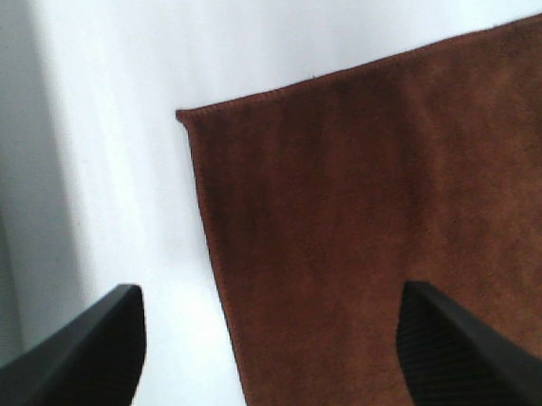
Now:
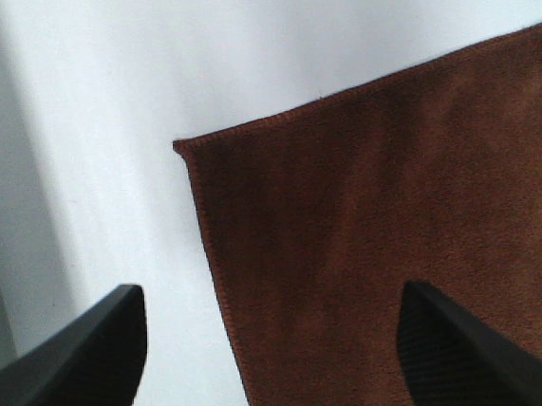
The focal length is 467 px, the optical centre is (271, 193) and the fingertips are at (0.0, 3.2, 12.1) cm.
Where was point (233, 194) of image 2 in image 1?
[230, 164]
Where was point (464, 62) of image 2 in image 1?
[442, 52]
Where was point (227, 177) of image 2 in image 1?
[225, 147]
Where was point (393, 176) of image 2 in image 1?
[378, 153]
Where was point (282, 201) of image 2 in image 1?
[275, 174]
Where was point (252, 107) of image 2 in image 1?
[251, 83]
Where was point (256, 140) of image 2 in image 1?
[253, 113]
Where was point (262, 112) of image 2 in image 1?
[259, 88]
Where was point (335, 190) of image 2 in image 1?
[325, 165]
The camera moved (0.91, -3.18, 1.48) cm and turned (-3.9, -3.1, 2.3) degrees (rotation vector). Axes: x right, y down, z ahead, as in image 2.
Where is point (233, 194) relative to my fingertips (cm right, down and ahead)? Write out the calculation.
Match in image 1: (230, 164)
Lens distortion: small
Corrected for the turn = (230, 164) rotated by (3.9, 3.1, -2.3) degrees = (253, 133)
Parallax in y = 133 − 194 = -61 px
Pixels from centre = 133 − 193 = -60 px
Depth = (focal length × move down − pixels from centre × move ahead) ÷ parallax = (467 × (-3.18) − (-60) × 1.48) ÷ (-61) = (-1485.06 − (-88.8)) ÷ (-61) = -1396.26 ÷ (-61) = 22.9 cm
Right of the camera = (x − centre x) × depth ÷ focal length = (233 − 271) × 22.9 ÷ 467 = -1.9 cm
Down from the camera = (y − centre y) × depth ÷ focal length = (194 − 193) × 22.9 ÷ 467 = 0.0 cm
From the fingertips = (right, down, depth) − fingertips = (-1.9, 0.0, 22.9) − (0.0, 3.2, 12.1) = (-1.9, -3.2, 10.8) cm
Between the fingers? no
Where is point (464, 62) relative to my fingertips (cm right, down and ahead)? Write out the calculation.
Match in image 1: (442, 52)
Lens distortion: small
Corrected for the turn = (442, 52) rotated by (3.9, 3.1, -2.3) degrees = (469, 5)
Parallax in y = 5 − 62 = -57 px
Pixels from centre = 5 − 193 = -188 px
Depth = (focal length × move down − pixels from centre × move ahead) ÷ parallax = (467 × (-3.18) − (-188) × 1.48) ÷ (-57) = (-1485.06 − (-278.24)) ÷ (-57) = -1206.82 ÷ (-57) = 21.2 cm
Right of the camera = (x − centre x) × depth ÷ focal length = (464 − 271) × 21.2 ÷ 467 = 8.8 cm
Down from the camera = (y − centre y) × depth ÷ focal length = (62 − 193) × 21.2 ÷ 467 = -5.9 cm
From the fingertips = (right, down, depth) − fingertips = (8.8, -5.9, 21.2) − (0.0, 3.2, 12.1) = (8.8, -9.1, 9.1) cm
Between the fingers? no
